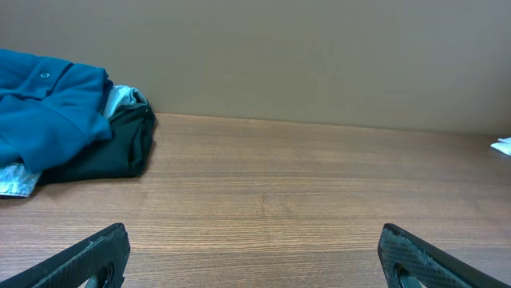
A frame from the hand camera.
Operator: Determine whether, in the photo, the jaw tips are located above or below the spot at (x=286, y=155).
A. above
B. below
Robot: B.
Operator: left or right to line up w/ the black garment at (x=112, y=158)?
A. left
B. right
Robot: A.
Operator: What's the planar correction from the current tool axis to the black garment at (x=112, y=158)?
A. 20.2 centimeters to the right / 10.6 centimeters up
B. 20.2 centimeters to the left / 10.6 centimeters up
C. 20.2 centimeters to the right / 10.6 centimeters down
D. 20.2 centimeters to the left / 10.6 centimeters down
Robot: D.
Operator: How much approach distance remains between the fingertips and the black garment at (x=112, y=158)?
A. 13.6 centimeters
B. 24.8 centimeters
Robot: B.
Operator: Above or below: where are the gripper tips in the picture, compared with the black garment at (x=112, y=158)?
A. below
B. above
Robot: A.
